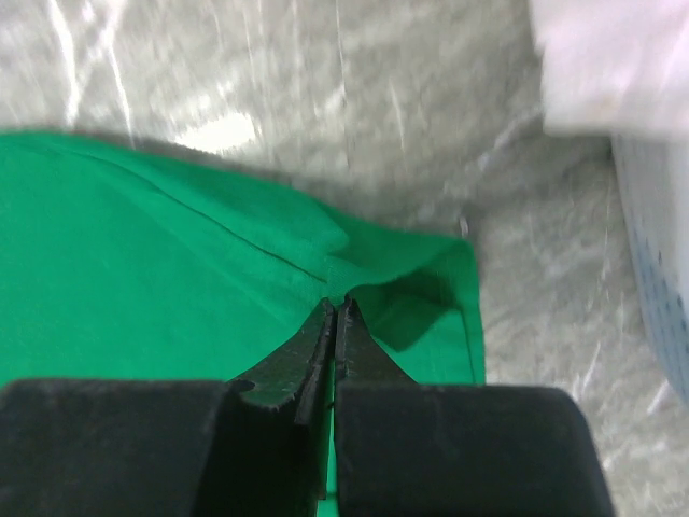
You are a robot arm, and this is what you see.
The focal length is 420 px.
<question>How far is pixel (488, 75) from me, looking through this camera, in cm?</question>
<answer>18.3 centimeters</answer>
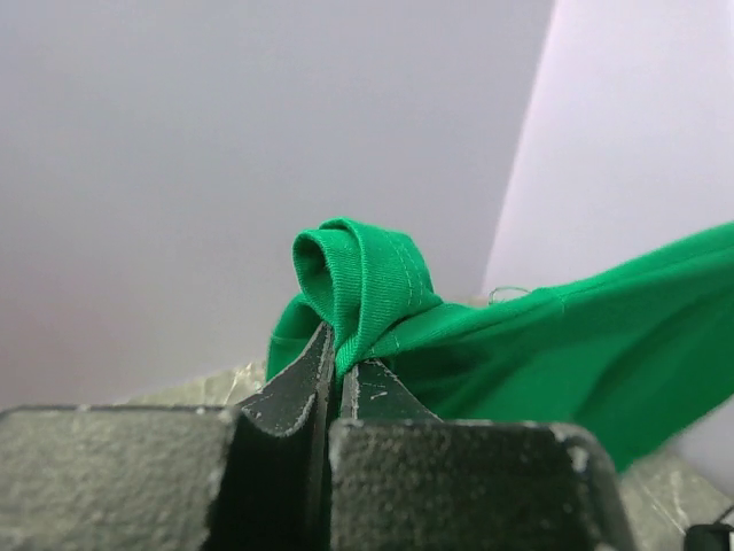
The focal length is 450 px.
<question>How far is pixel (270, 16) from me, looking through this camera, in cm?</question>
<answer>67.4 centimeters</answer>
